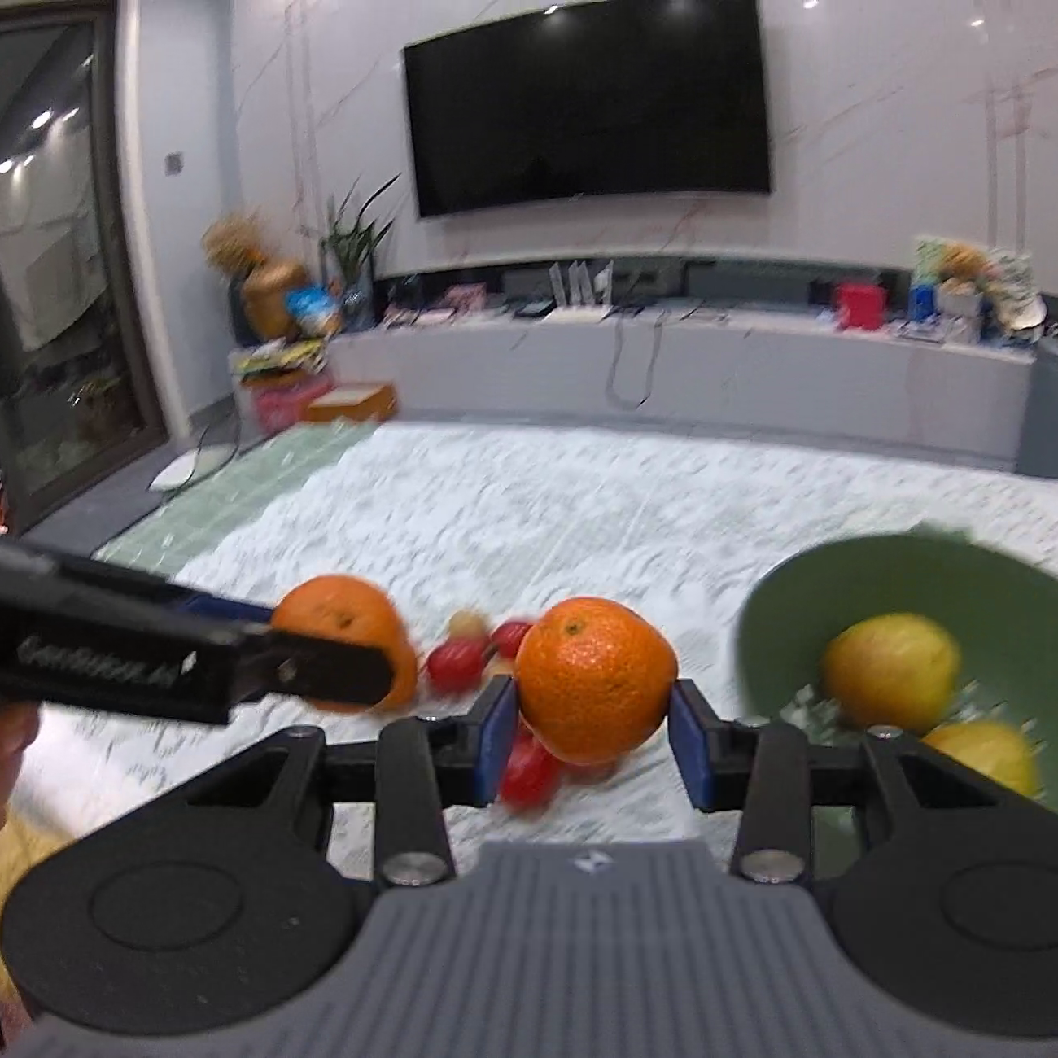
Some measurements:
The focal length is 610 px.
Between the yellow fruit at pixel (895, 666) and the small orange fruit at pixel (592, 670), the one closer to the camera is the small orange fruit.
To grasp the small orange fruit at pixel (592, 670), the gripper must open about 3.9 centimeters.
